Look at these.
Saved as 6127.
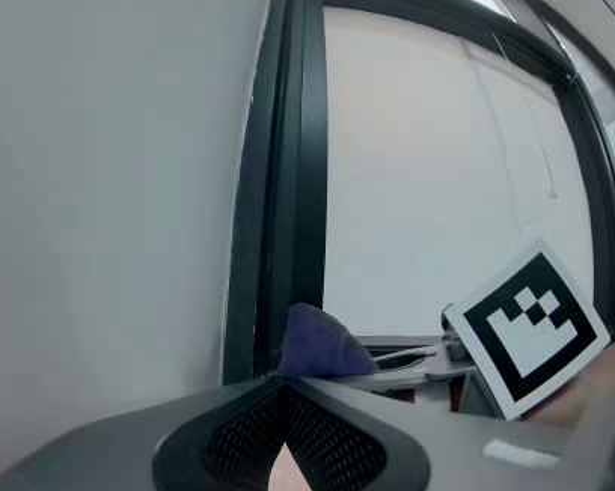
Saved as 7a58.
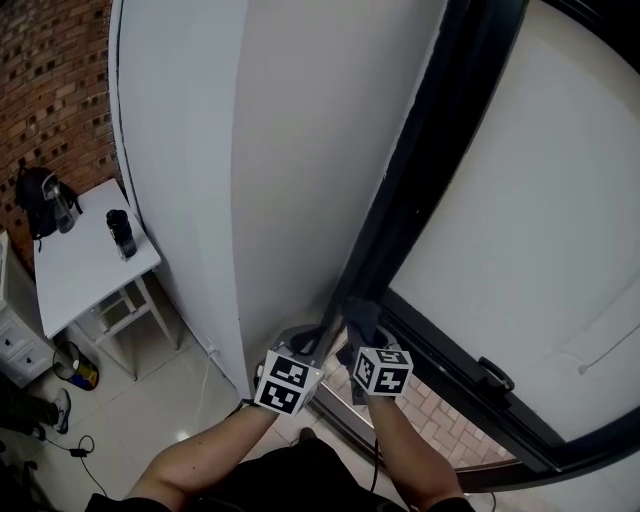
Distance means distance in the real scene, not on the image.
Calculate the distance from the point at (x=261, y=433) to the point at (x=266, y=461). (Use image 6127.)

Just about 2 cm.

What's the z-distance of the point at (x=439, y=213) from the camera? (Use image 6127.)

The camera is 35 cm from the point at (x=439, y=213).

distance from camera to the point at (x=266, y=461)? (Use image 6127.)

Close to 7 cm.

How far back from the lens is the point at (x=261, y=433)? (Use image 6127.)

7 cm or so.

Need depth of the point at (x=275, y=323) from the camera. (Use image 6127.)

Depth: 22 cm.

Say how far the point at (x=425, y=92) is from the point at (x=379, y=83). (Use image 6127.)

My estimate is 10 cm.

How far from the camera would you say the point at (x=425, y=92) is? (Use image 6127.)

Around 40 cm.

